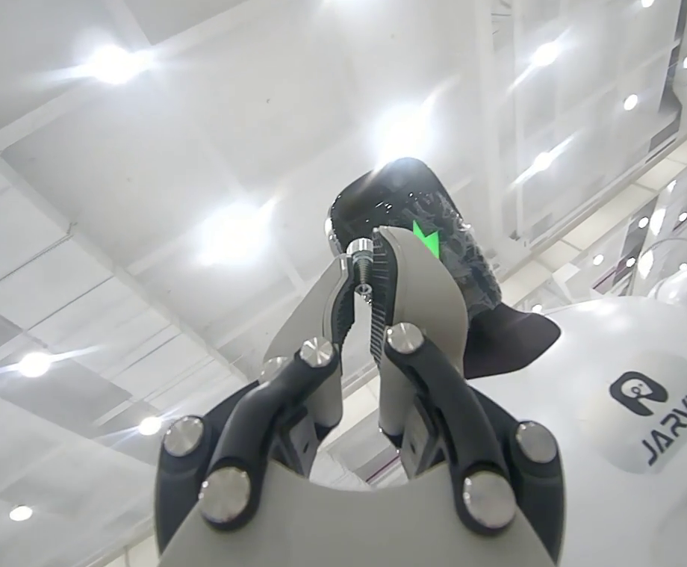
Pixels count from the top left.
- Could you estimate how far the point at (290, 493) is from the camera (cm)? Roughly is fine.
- 6 centimeters
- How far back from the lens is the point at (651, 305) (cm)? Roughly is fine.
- 33 centimeters
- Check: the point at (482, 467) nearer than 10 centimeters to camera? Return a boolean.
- true
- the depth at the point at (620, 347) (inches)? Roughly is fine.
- 11 inches
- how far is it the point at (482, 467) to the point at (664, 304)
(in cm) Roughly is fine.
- 39 centimeters
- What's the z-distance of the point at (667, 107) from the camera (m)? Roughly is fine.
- 4.04 meters
